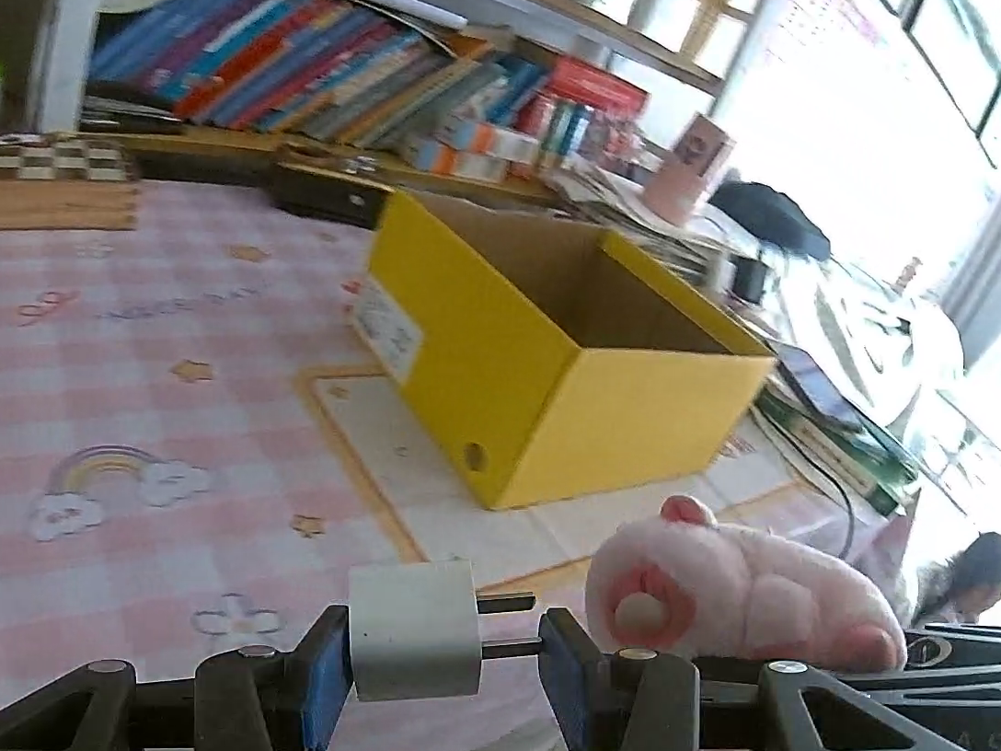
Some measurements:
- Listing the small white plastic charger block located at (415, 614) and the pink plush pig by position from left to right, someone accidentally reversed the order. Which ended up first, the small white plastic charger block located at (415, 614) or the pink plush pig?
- The pink plush pig
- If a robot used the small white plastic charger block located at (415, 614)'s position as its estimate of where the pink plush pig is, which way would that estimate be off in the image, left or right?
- Left
